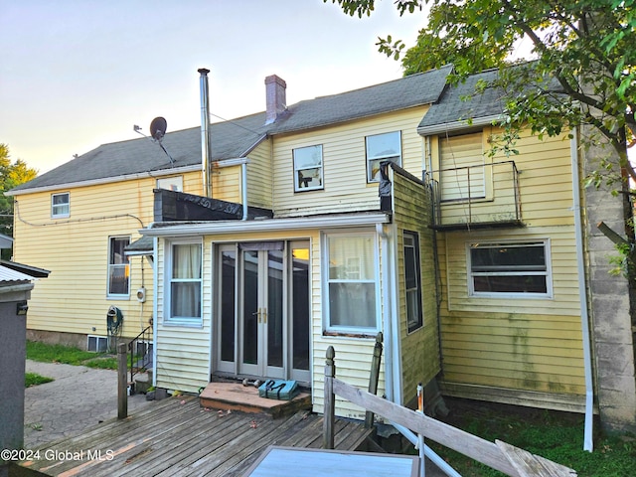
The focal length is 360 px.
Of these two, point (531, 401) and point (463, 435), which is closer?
point (463, 435)

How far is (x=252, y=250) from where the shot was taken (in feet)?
20.4

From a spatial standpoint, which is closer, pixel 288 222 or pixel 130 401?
pixel 288 222

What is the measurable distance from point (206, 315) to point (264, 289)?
116 cm

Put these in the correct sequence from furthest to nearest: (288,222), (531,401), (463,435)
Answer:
(531,401), (288,222), (463,435)

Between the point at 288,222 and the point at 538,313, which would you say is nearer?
the point at 288,222

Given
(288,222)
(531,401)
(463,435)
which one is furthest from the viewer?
(531,401)

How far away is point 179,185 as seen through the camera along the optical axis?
10422 mm

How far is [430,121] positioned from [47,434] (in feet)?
28.9

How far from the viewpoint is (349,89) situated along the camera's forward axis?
1134 centimetres

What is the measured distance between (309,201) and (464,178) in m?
3.90

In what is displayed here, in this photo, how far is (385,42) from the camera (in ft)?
17.1

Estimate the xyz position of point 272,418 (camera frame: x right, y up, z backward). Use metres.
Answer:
(-0.64, -2.54, -5.00)

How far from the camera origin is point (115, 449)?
4.20 meters

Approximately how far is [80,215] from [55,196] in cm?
148

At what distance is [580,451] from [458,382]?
6.85ft

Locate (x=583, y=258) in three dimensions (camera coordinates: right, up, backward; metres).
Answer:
(4.63, -0.35, -6.19)

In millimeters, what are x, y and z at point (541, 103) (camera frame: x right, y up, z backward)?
(2958, 1785, -4711)

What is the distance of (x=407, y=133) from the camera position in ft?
27.4

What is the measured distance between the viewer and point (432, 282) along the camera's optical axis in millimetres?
7098

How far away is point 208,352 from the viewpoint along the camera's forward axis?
243 inches

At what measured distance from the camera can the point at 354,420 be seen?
5.05 metres

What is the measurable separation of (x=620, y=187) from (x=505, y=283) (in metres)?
2.44
